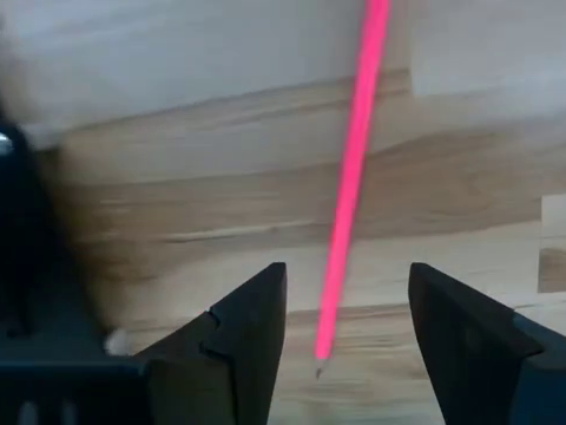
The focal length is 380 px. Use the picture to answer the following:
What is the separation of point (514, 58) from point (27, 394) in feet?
0.53

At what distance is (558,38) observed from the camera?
0.13 meters

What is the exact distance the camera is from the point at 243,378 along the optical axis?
0.06m

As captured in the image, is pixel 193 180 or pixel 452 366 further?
pixel 193 180

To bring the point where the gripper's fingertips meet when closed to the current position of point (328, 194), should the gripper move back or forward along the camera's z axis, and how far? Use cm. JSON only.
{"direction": "forward", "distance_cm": 5.5}

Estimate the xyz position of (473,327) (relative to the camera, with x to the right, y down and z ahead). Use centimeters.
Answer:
(3.6, 2.2, 6.8)

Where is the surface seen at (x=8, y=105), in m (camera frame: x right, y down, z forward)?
(-0.120, -0.047, 0.179)

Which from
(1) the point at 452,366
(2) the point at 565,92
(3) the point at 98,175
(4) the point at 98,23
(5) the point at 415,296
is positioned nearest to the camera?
(1) the point at 452,366

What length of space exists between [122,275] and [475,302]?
0.17m

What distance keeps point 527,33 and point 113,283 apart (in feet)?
0.69

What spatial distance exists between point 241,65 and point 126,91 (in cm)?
5.1

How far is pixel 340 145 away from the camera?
0.508ft

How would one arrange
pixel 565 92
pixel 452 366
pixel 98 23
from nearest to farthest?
pixel 452 366
pixel 565 92
pixel 98 23

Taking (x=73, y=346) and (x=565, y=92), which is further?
(x=73, y=346)

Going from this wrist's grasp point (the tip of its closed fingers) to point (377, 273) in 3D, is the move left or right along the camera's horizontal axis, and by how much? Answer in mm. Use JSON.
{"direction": "right", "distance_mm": 22}

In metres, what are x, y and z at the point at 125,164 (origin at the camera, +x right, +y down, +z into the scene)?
(-0.070, -0.021, 0.178)

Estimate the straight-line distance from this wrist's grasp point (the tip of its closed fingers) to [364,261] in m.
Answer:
0.06

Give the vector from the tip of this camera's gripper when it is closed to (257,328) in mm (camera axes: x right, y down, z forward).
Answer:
(-25, 1, -36)

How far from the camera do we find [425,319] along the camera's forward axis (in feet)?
0.30

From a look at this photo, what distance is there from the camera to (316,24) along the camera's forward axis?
0.467ft

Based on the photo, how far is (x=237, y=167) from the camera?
167mm

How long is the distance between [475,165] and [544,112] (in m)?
0.03

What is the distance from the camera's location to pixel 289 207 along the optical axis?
16.8 centimetres

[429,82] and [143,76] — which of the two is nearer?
[429,82]

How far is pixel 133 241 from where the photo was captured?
190 mm

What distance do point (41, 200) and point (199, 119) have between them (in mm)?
72

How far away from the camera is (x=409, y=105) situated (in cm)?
14.4
